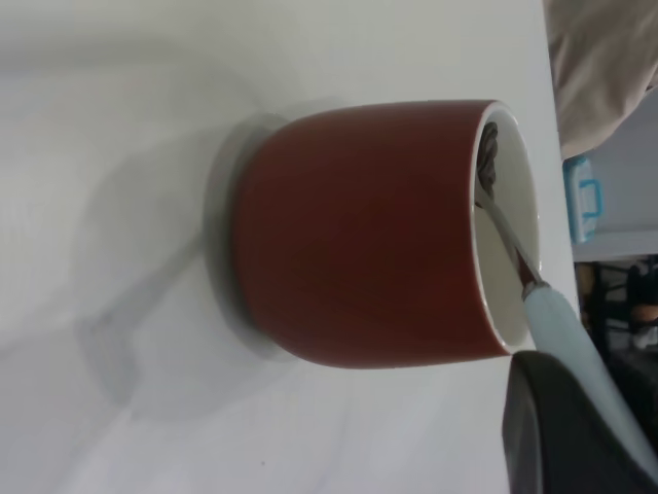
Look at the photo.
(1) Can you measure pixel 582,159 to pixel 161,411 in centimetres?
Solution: Around 139.6 cm, point to point.
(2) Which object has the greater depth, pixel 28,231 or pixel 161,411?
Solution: Pixel 161,411 sits farther back.
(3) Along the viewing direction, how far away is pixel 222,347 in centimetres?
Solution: Looks like 21.5 cm.
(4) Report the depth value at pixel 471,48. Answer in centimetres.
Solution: Roughly 46.8 cm from the viewpoint.
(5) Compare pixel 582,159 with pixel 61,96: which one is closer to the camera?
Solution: Pixel 61,96, I think.
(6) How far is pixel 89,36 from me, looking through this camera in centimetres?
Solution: 17.6 cm.
